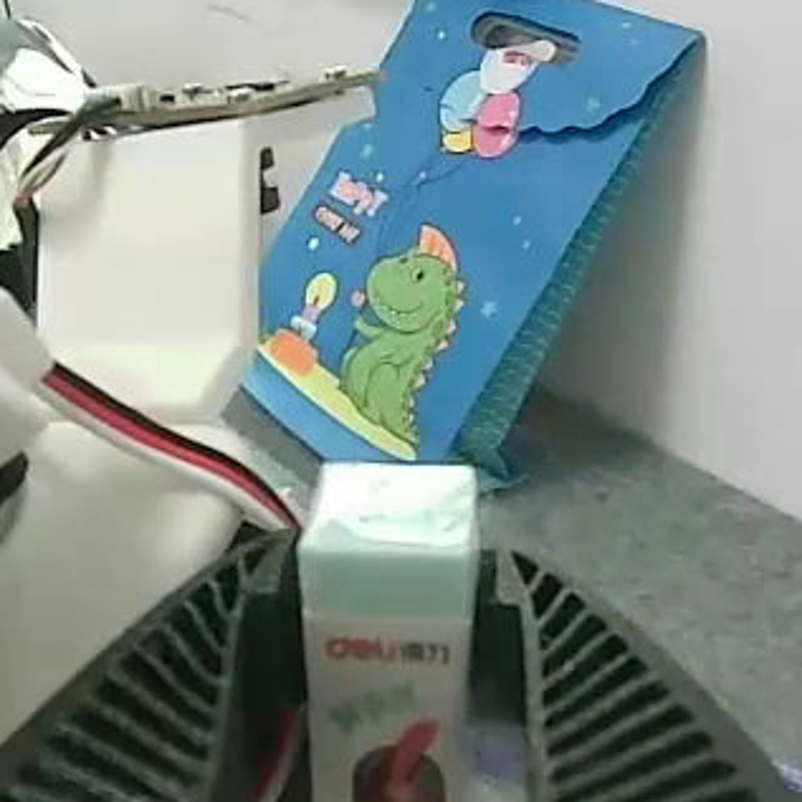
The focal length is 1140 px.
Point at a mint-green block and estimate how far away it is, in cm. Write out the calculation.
Location: (388, 729)
Opposite edges: (309, 708), (466, 708)
Size in pixels = 466 - 309 = 157 px
True size ≈ 1.7 cm
Distance from the camera = focal length * true size / size in pixels = 1140 * 1.7 / 157 = 12.3 cm
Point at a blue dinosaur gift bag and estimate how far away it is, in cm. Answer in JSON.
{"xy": [454, 236], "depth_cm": 59.7}
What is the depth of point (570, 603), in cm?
11.5
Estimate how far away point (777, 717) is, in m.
0.427
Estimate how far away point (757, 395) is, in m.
0.559
